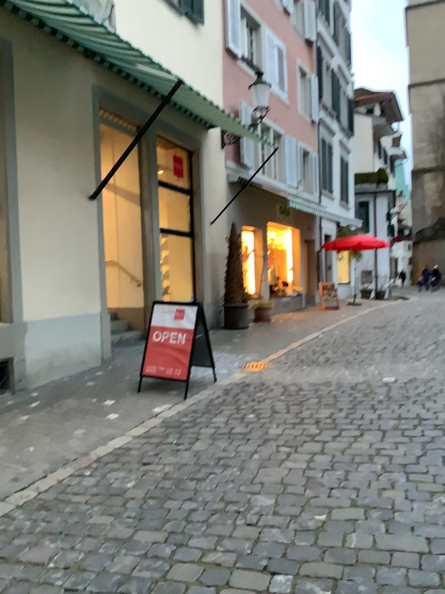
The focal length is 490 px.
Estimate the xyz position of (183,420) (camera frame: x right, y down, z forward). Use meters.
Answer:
(-0.35, 1.17, 4.45)

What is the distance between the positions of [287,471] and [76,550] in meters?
1.34

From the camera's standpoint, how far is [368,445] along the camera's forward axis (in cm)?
341

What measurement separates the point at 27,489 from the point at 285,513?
5.74 ft

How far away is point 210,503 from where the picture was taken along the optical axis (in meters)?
2.81

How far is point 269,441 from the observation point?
3.72m

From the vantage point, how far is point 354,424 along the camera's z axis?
12.7 feet

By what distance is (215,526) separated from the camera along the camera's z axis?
2.55 m

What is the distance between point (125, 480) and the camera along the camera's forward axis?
325 cm

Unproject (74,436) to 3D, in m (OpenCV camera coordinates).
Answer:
(-1.25, 1.24, 4.18)

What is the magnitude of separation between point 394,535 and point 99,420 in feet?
9.84

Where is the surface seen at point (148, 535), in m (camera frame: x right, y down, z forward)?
(-0.38, 1.26, 2.53)

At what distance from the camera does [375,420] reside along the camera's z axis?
3924 millimetres

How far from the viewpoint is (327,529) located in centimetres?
241

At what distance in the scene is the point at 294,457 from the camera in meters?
3.35
